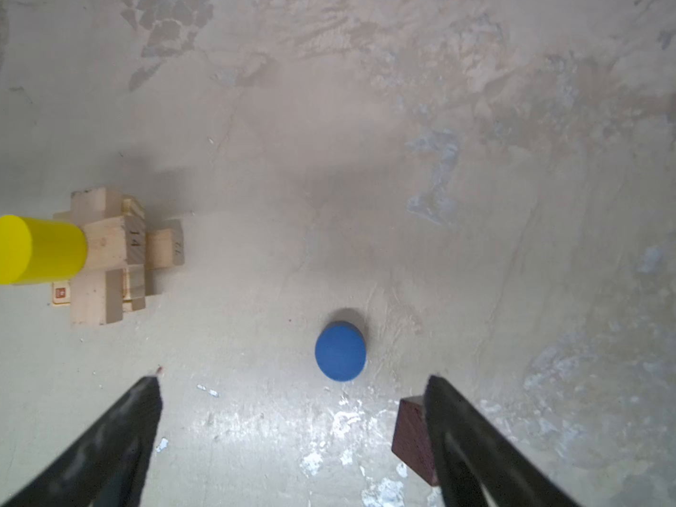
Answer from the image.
(1) what correction lines the end effector up with the yellow cylinder? horizontal and vertical
(A) 0.11 m to the left, then 0.01 m up (B) 0.11 m to the right, then 0.01 m up
Solution: (A)
(2) How far left or right of the fingertips is the blue disc?
(A) 0.03 m to the left (B) 0.03 m to the right
Solution: (B)
(3) In the direction the fingers point, how far is the yellow cylinder ahead of the jaws?
(A) 0.06 m (B) 0.04 m (C) 0.03 m
Solution: (A)
(4) How far away along the pointing direction is the blue disc from the gripper fingertips?
(A) 0.02 m (B) 0.07 m (C) 0.04 m (D) 0.01 m
Solution: (B)
